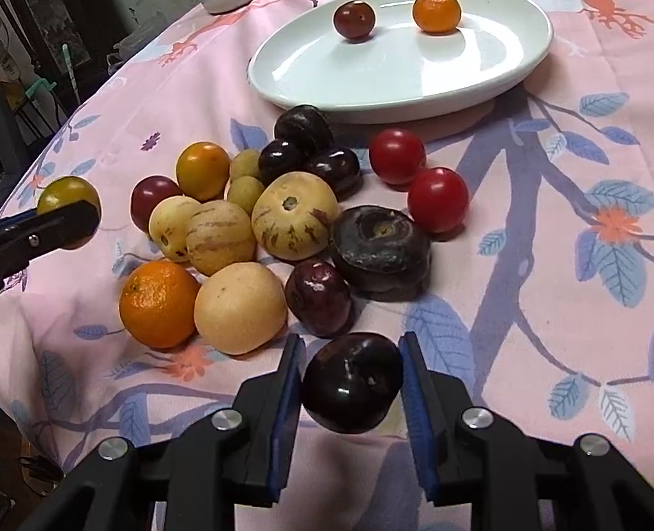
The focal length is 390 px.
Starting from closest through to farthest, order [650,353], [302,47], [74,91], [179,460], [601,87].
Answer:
[179,460]
[650,353]
[601,87]
[302,47]
[74,91]

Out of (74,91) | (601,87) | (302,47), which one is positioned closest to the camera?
(601,87)

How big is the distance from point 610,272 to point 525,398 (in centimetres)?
7.2

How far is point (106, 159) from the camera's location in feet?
1.222

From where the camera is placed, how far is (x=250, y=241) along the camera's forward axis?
0.202 m

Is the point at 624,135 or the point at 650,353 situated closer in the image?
the point at 650,353

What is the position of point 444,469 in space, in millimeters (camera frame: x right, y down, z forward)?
(22, 39, 66)

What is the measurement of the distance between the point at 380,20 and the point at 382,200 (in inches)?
9.79

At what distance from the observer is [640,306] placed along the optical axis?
0.427ft

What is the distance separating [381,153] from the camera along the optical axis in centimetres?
20.7

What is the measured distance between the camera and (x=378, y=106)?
0.211m

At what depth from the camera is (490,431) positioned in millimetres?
70

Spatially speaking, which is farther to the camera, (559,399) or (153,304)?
(153,304)

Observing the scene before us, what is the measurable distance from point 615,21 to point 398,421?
406 millimetres

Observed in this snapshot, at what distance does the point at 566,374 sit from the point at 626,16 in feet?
1.251

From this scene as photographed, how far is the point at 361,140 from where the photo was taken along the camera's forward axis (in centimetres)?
25.0

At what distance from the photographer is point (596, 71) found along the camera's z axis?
0.721 feet

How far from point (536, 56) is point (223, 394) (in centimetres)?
26.8

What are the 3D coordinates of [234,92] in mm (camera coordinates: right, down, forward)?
(-93, -167, 350)

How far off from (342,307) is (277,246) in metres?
0.049

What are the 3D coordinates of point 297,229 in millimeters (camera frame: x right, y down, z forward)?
(-14, -17, 188)

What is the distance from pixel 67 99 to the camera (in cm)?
150.0

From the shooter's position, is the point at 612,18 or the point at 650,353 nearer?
the point at 650,353
